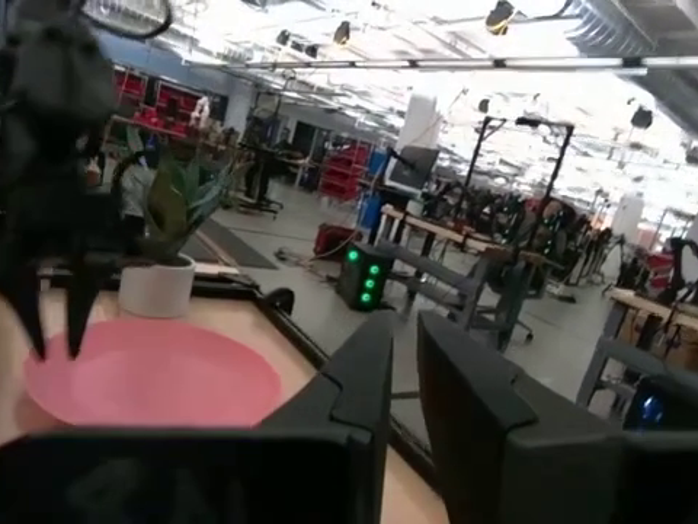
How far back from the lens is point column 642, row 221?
roughly 4.87 m

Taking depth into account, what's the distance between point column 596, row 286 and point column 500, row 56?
roughly 2.70 m

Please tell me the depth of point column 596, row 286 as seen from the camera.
roughly 4.97 m

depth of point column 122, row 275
roughly 0.68 m

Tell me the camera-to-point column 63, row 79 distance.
roughly 0.32 m

